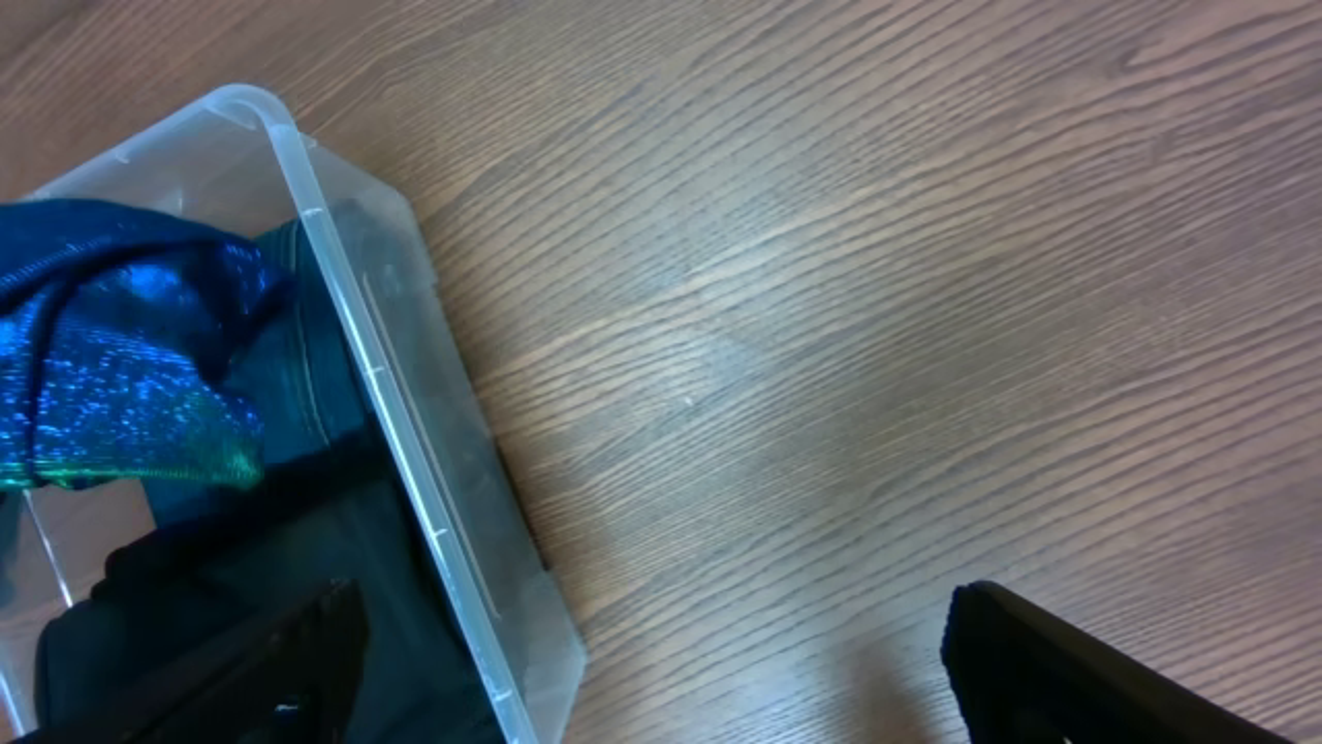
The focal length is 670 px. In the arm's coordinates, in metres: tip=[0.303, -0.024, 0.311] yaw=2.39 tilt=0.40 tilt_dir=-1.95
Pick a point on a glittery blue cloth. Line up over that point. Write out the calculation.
Glittery blue cloth: at (145, 292)
Going straight down, the gripper lands at: (737, 395)
Offset right in the image: about -0.270 m
Offset up in the image: about 0.057 m
Image right, in the arm's axes = (cos(yaw), sin(yaw)) = (cos(2.39), sin(2.39)) = (-0.731, 0.683)
Image up, in the arm's axes = (-sin(yaw), cos(yaw)) = (-0.683, -0.731)
Move = offset right * image right + offset up * image up = -0.270 * (-0.731, 0.683) + 0.057 * (-0.683, -0.731) = (0.158, -0.226) m
New position = tip + move = (0.303, -0.024) + (0.158, -0.226) = (0.461, -0.250) m
Distance to move = sqrt(0.158^2 + (-0.226)^2) = 0.276 m
Lined up before the move (within 0.02 m)? 0.276 >= 0.02, so no
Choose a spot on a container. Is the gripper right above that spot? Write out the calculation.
Container: at (222, 166)
Going straight down, the gripper lands at: (737, 395)
Offset right in the image: about -0.274 m
Offset up in the image: about 0.127 m
Image right, in the arm's axes = (cos(yaw), sin(yaw)) = (cos(2.39), sin(2.39)) = (-0.731, 0.683)
Image up, in the arm's axes = (-sin(yaw), cos(yaw)) = (-0.683, -0.731)
Move = offset right * image right + offset up * image up = -0.274 * (-0.731, 0.683) + 0.127 * (-0.683, -0.731) = (0.114, -0.280) m
New position = tip + move = (0.303, -0.024) + (0.114, -0.280) = (0.417, -0.304) m
Distance to move = sqrt(0.114^2 + (-0.280)^2) = 0.302 m
Lined up (within 0.02 m)? 0.302 >= 0.02, so no
